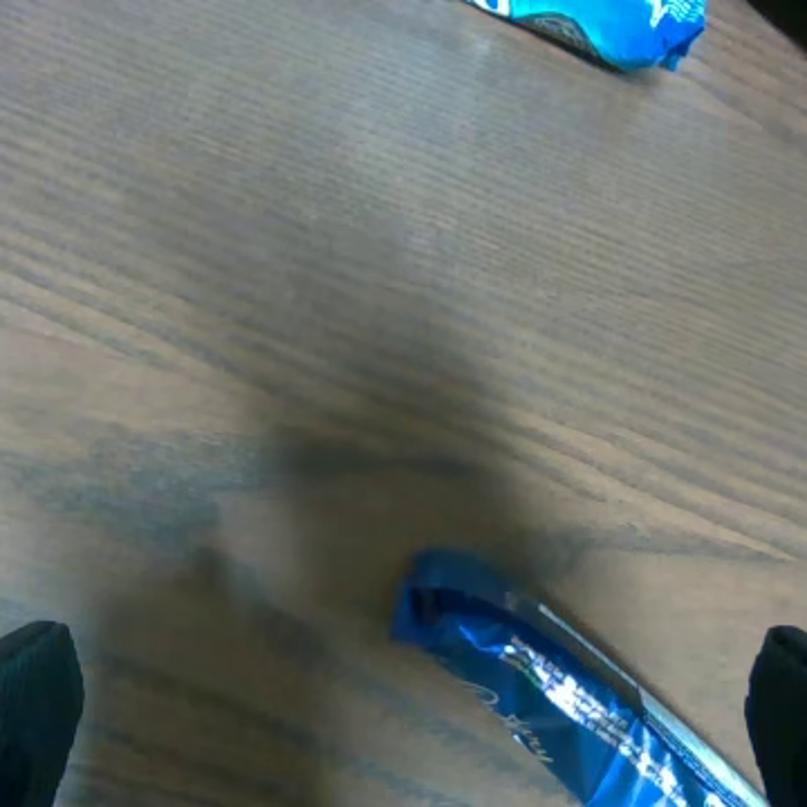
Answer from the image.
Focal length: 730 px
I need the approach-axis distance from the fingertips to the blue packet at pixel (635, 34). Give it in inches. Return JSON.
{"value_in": 9.3}

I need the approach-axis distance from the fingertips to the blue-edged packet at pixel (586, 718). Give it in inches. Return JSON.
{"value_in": 2.0}

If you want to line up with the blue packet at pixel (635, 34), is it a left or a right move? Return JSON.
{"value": "right"}

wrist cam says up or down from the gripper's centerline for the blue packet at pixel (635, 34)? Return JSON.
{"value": "up"}

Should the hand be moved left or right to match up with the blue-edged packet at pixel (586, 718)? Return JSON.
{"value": "right"}

